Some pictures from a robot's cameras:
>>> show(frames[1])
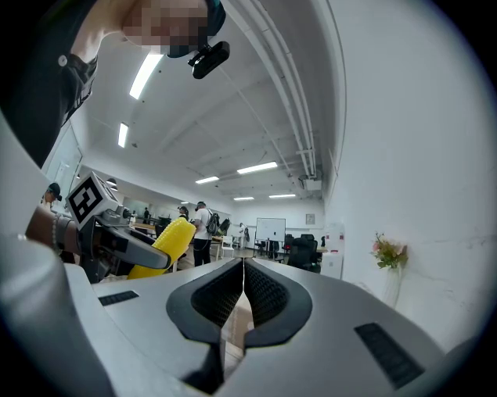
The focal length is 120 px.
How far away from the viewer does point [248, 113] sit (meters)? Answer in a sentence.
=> It's 2.40 m away.
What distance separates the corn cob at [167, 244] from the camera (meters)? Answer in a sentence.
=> The camera is 0.15 m from the corn cob at [167, 244].
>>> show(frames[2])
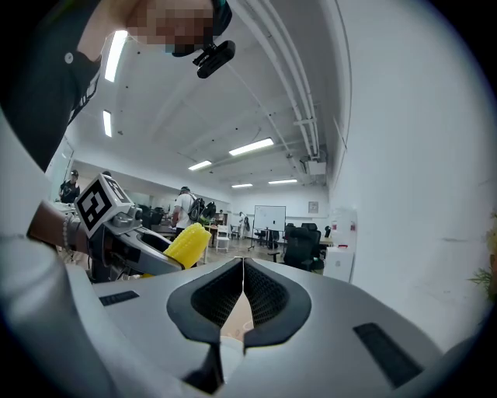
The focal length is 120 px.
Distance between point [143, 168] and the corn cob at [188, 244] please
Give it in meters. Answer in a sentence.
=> It's about 5.91 m.
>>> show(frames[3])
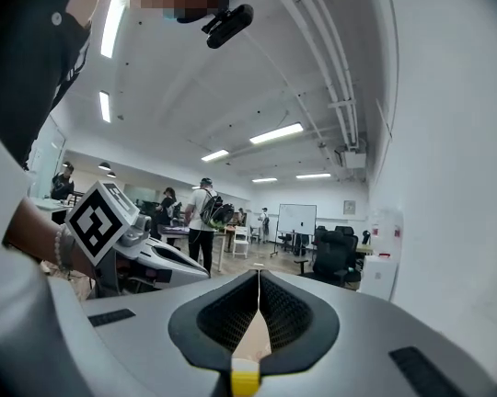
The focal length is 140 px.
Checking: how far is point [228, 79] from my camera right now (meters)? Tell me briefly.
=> Depth: 2.24 m.
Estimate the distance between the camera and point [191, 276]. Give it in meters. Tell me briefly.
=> About 0.17 m from the camera.
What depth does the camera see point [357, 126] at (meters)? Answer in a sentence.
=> Its depth is about 2.43 m.
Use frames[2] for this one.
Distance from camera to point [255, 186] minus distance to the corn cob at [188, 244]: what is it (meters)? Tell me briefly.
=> Estimated 5.38 m.
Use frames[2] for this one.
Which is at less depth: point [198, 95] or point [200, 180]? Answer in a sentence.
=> Pretty sure it's point [198, 95].
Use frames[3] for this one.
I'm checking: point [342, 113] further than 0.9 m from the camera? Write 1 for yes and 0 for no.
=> 1
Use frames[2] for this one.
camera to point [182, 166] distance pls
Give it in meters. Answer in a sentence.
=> It's 5.18 m away.
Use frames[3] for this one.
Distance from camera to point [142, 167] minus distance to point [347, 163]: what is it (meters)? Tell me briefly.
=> Something like 1.30 m.
